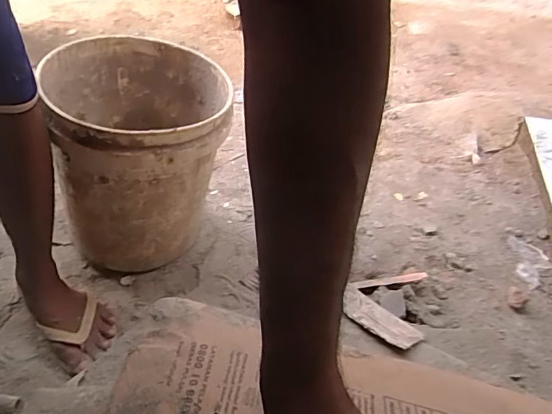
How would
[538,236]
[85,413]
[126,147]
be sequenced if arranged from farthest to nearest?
[538,236] > [126,147] > [85,413]

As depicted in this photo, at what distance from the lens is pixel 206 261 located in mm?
914

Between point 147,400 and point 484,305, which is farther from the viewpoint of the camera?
point 484,305

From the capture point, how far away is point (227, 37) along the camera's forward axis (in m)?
1.833

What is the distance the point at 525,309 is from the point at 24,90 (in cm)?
90.3

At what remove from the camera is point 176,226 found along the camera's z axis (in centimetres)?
82.5

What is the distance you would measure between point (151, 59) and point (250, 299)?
18.85 inches

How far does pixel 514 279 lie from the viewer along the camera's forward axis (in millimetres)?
937

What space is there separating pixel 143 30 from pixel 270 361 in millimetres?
1913

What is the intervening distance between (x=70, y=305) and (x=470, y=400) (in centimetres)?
60.3

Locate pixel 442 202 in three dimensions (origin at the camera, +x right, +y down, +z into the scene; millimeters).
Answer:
(379, -10, 1094)

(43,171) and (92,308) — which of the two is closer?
(43,171)

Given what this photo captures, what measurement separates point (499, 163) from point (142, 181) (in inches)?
35.32

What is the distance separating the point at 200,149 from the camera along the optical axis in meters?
0.704

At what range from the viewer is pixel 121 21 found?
195.1 centimetres

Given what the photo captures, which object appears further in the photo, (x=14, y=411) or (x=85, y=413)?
(x=14, y=411)

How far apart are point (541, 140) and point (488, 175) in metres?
0.152

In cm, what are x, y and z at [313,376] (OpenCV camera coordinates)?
(1.9, 8.7, 24.4)

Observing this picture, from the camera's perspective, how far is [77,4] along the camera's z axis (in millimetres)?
2126

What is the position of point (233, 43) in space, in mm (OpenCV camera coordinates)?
(-165, -635, 1801)

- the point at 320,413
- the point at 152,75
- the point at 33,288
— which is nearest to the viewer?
the point at 320,413

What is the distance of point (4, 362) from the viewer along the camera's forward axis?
75.1 centimetres

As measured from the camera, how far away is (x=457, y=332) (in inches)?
31.48
